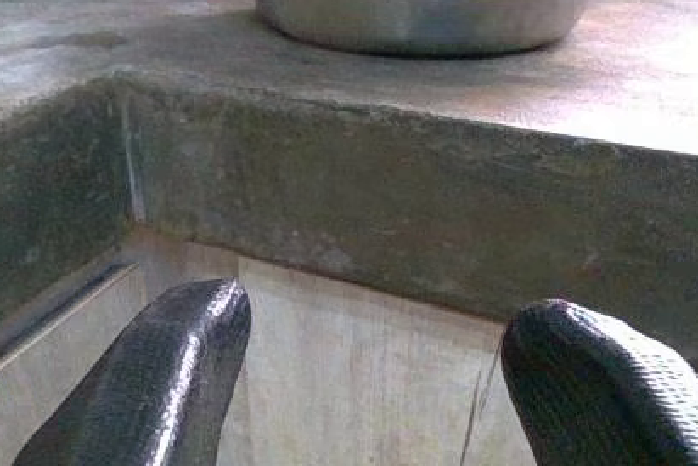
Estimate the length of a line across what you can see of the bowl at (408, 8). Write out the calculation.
True size ~ 14.7 cm
Edge pixels: (257, 1), (579, 16)
Apparent size = sqrt((579 - 257)**2 + (16 - 1)**2) = 322 px
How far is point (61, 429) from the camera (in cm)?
6.6
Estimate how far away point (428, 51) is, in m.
0.295
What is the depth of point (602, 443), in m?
0.074
